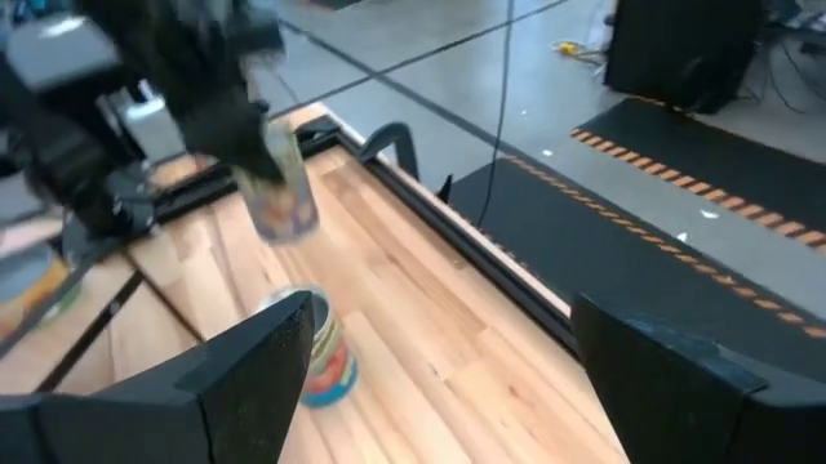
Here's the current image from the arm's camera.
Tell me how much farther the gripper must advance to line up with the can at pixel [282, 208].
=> 27.9 centimeters forward.
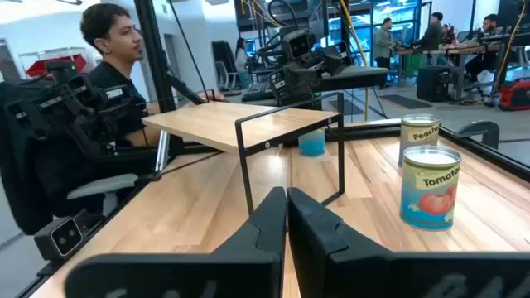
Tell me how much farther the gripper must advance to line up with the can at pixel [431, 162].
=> 22.0 centimeters forward.
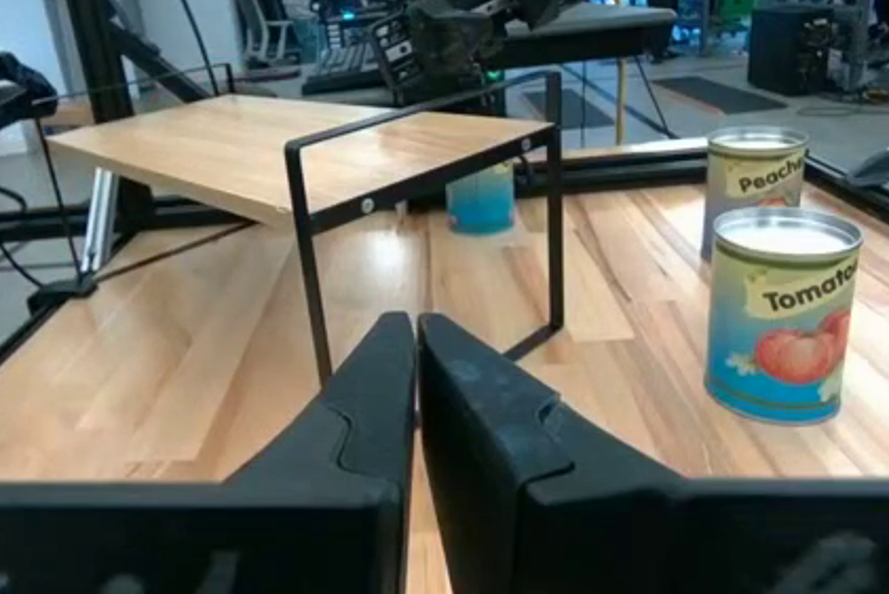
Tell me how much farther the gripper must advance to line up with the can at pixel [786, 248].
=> 22.0 centimeters forward.
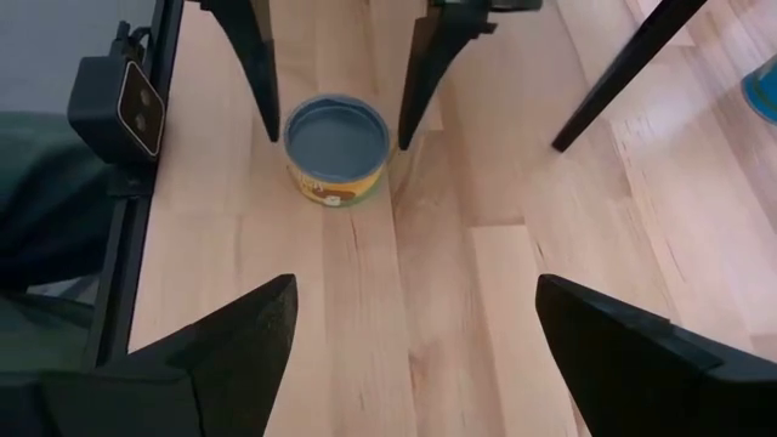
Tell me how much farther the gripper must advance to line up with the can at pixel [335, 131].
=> 15.0 centimeters forward.
